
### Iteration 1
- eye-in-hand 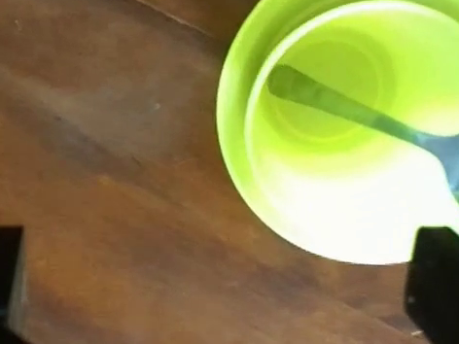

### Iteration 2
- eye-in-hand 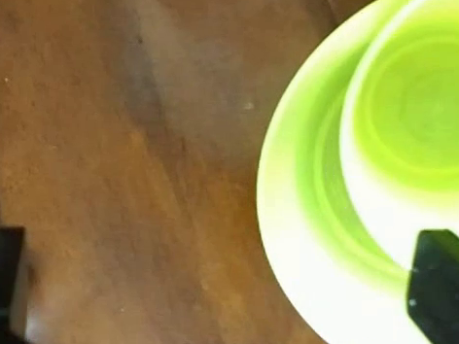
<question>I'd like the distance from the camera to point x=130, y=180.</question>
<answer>About 262 mm.</answer>
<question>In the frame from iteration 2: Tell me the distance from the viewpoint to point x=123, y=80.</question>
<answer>Its depth is about 256 mm.</answer>
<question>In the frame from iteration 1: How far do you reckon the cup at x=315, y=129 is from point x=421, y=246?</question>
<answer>~150 mm</answer>
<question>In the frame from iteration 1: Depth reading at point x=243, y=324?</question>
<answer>Looks like 344 mm.</answer>
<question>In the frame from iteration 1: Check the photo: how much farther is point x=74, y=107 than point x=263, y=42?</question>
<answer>Depth difference is 53 mm.</answer>
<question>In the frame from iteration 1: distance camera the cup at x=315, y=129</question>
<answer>Approximately 313 mm.</answer>
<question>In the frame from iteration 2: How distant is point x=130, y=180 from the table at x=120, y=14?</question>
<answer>Around 61 mm.</answer>
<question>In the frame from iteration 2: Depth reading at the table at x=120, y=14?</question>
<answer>Roughly 251 mm from the viewpoint.</answer>
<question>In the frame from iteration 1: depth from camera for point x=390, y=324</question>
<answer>I'd say 348 mm.</answer>
